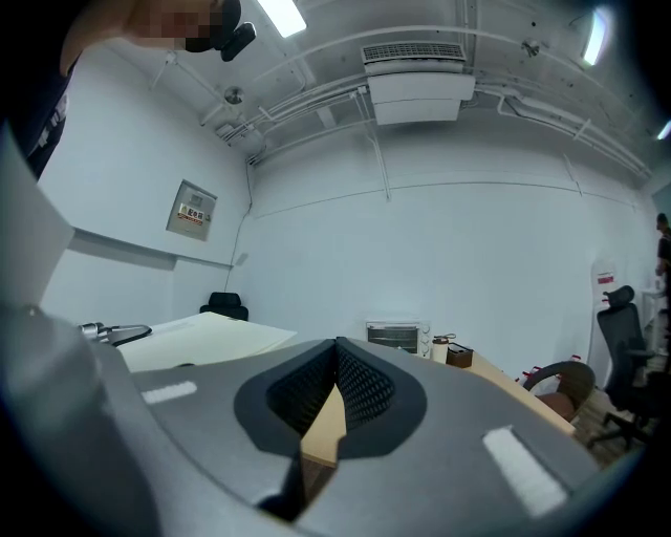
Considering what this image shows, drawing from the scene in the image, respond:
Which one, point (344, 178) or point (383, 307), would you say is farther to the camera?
point (344, 178)

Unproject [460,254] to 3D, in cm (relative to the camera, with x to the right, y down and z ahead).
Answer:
(104.0, -7.5, 111.4)

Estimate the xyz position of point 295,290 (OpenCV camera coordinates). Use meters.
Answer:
(-0.412, 0.273, 1.578)

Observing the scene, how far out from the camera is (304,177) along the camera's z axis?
5.956 ft

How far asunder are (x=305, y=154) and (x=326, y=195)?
0.836m

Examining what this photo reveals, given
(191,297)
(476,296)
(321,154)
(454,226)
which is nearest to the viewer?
(476,296)

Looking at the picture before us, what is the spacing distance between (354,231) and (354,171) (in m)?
0.715

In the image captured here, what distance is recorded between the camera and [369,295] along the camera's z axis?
131.9 centimetres

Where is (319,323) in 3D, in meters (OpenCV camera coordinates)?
(-0.152, 0.565, 1.426)

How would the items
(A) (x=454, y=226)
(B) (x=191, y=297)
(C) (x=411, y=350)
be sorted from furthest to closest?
1. (B) (x=191, y=297)
2. (A) (x=454, y=226)
3. (C) (x=411, y=350)

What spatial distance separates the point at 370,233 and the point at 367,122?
4.601 feet

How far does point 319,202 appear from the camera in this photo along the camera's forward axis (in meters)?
1.667

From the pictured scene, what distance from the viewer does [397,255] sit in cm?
129.5

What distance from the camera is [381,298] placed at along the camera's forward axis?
1.281 metres

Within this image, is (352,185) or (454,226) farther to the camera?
(352,185)

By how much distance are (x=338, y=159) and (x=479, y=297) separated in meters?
2.008

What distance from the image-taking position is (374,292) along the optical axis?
4.295 ft

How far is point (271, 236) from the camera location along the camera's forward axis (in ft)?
5.992

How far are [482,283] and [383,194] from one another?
1.192m

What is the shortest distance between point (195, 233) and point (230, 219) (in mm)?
502

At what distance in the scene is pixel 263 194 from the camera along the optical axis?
203.2 cm

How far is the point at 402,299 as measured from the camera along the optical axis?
1.223m
